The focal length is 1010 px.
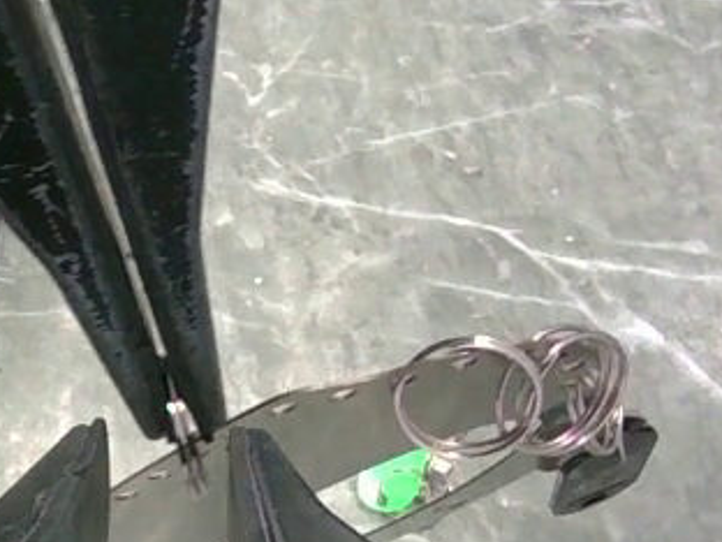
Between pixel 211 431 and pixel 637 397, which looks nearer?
pixel 211 431

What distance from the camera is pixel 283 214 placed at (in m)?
0.434

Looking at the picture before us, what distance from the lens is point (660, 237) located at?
0.419 m

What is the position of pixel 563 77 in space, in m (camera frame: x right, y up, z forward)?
(0.086, 0.084, 0.461)

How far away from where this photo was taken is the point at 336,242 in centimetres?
42.5

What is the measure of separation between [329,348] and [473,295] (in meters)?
0.061

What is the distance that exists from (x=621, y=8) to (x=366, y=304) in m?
0.185

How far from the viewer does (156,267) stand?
0.411 feet

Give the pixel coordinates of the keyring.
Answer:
[408, 408]

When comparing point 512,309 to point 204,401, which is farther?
point 512,309

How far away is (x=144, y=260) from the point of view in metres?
0.125

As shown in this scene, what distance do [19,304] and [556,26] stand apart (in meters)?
0.269

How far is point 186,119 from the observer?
0.369 ft

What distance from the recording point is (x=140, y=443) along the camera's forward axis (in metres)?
0.383

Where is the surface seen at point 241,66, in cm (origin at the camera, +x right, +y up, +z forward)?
(-5.7, 9.6, 47.4)

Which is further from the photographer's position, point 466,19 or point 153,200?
point 466,19

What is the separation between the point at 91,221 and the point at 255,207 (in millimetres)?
318

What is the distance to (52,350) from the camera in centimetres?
40.6

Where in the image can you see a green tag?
(394, 482)
